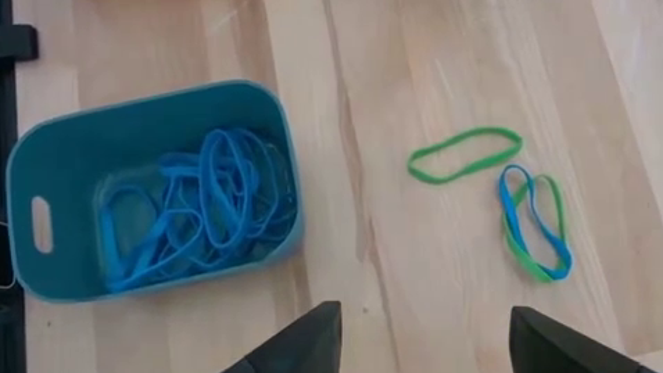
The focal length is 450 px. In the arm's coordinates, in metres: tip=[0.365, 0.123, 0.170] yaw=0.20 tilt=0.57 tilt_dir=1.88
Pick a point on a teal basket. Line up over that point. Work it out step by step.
Teal basket: at (90, 149)
Where the gripper would land: (422, 331)
Error right in the picture ~ -0.200 m
Error up in the picture ~ 0.107 m
Picture right, in the arm's axes = (cos(yaw), sin(yaw)) = (cos(0.20), sin(0.20)) = (0.980, 0.199)
Picture up, in the arm's axes = (-sin(yaw), cos(yaw)) = (-0.199, 0.980)
Move = error right * picture right + error up * picture up = -0.200 * (0.980, 0.199) + 0.107 * (-0.199, 0.980) = (-0.217, 0.065) m
Goal = tip + move = (0.365, 0.123) + (-0.217, 0.065) = (0.148, 0.188) m
Length of the move = sqrt((-0.217)**2 + 0.065**2) = 0.227 m
Lined up before the move (within 0.02 m)? 0.227 >= 0.02, so no
